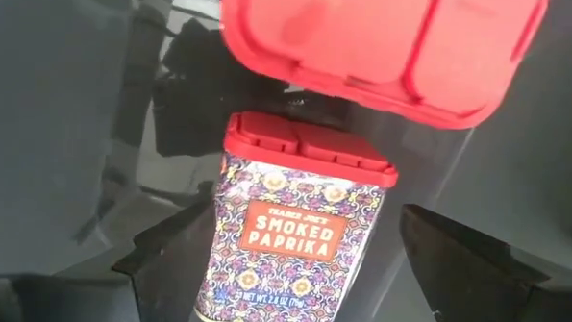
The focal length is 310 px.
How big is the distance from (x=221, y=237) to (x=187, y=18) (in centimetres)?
9.5

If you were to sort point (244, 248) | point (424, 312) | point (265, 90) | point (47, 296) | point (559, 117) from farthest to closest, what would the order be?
point (424, 312)
point (559, 117)
point (265, 90)
point (244, 248)
point (47, 296)

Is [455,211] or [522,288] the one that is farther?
[455,211]

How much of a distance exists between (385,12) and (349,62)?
0.039ft

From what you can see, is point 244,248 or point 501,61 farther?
point 244,248

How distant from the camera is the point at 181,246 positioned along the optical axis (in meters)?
0.077

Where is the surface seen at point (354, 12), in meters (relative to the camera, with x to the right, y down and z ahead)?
(0.013, -0.029, 0.062)

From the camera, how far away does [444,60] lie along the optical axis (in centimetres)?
6.6

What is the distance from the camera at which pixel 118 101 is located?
0.143m

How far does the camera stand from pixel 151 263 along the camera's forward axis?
63 mm

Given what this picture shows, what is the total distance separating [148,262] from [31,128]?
126mm

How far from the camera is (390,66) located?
66mm

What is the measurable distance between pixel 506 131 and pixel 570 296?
149 millimetres

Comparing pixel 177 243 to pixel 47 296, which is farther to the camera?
pixel 177 243

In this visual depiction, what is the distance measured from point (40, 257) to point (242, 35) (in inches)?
6.99

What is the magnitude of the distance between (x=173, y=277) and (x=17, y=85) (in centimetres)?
12.7

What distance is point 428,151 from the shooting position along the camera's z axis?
17.3 cm

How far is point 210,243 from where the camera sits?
0.343ft

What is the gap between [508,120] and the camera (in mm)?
173

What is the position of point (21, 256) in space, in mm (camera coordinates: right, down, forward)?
(-141, 51, 163)

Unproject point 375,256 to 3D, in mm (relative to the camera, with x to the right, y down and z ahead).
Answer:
(55, 59, 193)

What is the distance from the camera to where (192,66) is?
14.2 cm

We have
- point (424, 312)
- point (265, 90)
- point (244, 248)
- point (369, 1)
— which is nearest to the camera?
point (369, 1)
